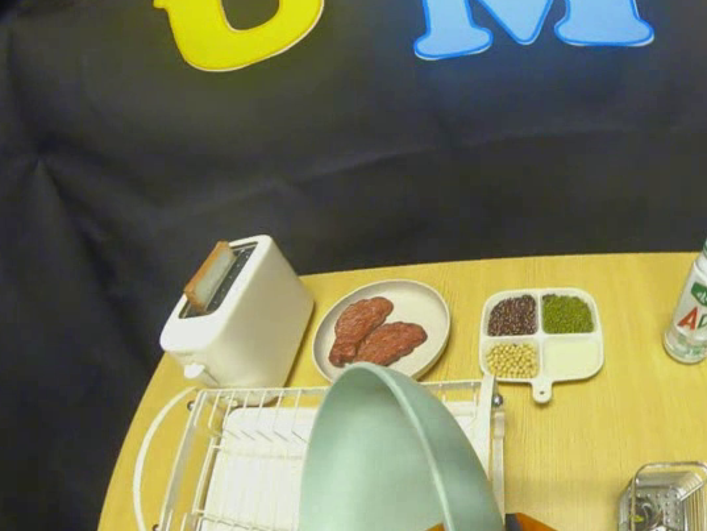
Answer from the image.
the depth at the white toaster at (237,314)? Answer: I'd estimate 52.8 cm.
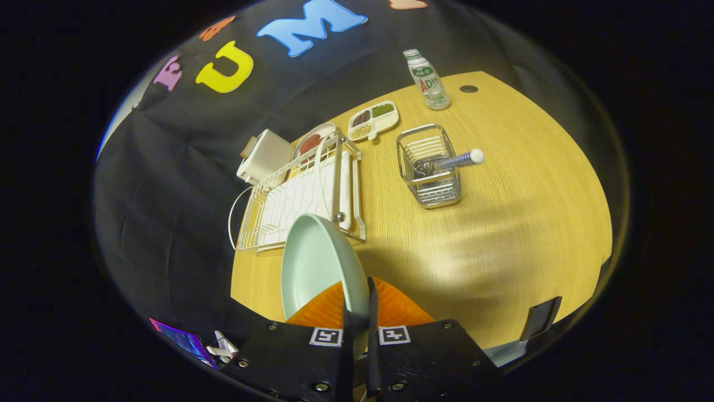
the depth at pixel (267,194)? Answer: I'd estimate 60.1 cm.
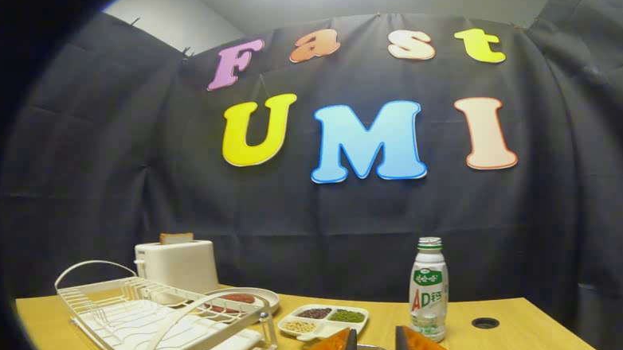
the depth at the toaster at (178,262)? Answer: I'd estimate 53.8 cm.
